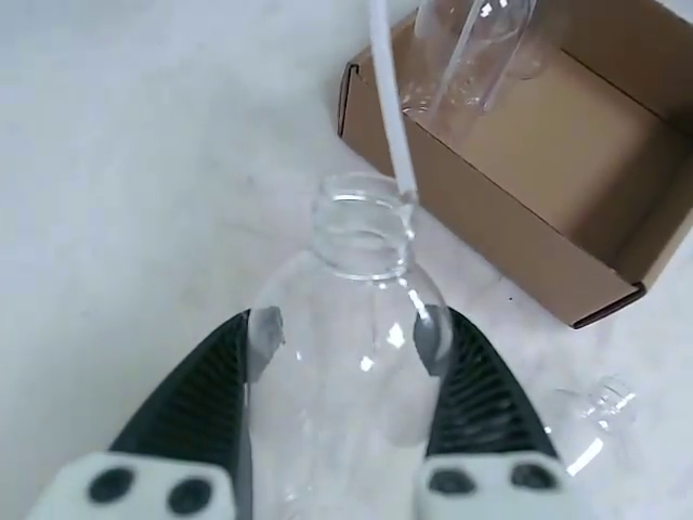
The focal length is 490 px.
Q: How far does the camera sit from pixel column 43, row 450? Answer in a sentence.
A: Pixel column 43, row 450 is at a depth of 0.193 metres.
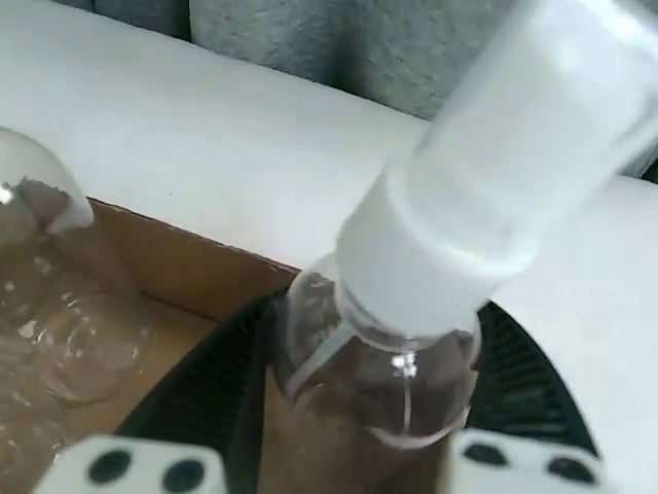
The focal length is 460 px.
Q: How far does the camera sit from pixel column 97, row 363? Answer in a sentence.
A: Pixel column 97, row 363 is at a depth of 0.146 metres.
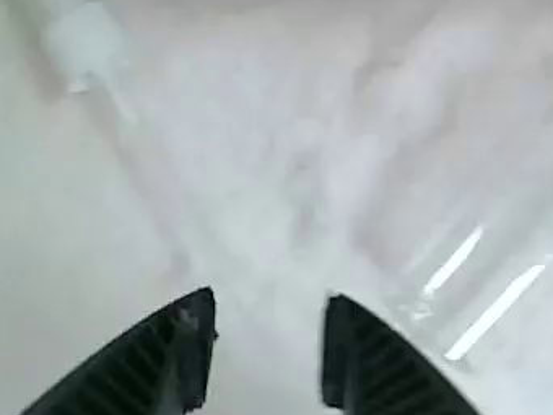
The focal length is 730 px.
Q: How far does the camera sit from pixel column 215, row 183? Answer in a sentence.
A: Pixel column 215, row 183 is at a depth of 0.230 metres.
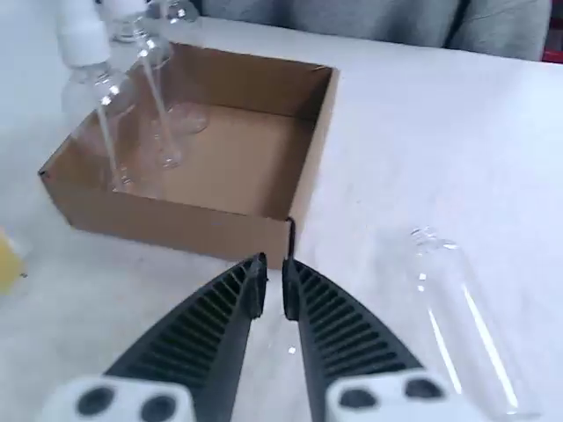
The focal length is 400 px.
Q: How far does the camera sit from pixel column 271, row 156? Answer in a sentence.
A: Pixel column 271, row 156 is at a depth of 0.310 metres.
